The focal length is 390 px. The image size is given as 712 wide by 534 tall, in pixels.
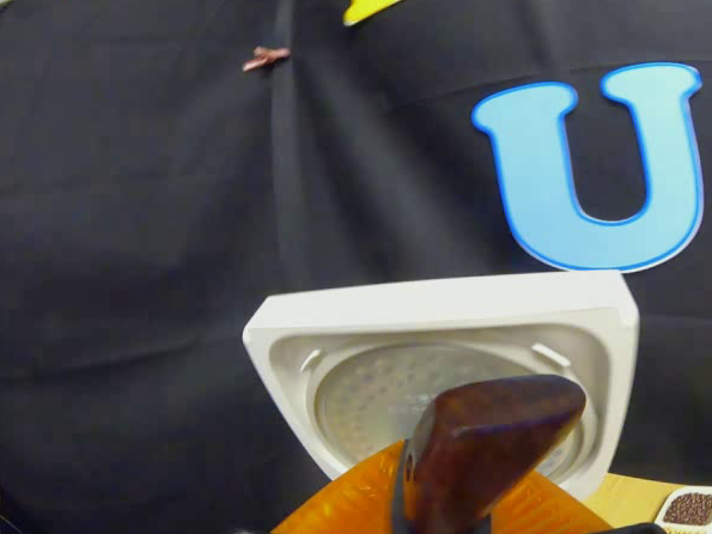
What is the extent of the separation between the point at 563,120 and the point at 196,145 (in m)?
0.758

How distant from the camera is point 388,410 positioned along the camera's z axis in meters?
0.207

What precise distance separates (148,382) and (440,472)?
0.952m

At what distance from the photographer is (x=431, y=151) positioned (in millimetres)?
541

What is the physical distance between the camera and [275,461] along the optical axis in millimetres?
958

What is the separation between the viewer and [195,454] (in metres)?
0.847

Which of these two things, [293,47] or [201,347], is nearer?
[293,47]

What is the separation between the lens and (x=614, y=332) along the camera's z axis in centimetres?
13.1

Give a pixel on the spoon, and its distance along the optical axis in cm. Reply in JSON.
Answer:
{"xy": [476, 454], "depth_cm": 5.9}

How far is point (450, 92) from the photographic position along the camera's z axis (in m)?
0.494

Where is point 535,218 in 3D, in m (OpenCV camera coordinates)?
(0.236, -0.075, 0.464)

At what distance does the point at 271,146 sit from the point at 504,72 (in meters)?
0.574

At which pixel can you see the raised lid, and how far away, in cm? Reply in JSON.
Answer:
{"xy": [448, 368], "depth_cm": 18.0}

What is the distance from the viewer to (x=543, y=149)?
43.4cm

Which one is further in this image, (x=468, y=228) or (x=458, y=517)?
(x=468, y=228)

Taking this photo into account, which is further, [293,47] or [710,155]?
[293,47]

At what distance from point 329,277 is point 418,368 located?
53.9 cm

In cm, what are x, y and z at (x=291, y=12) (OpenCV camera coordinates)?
(-20.1, -69.3, 73.1)

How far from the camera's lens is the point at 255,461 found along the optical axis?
931 mm
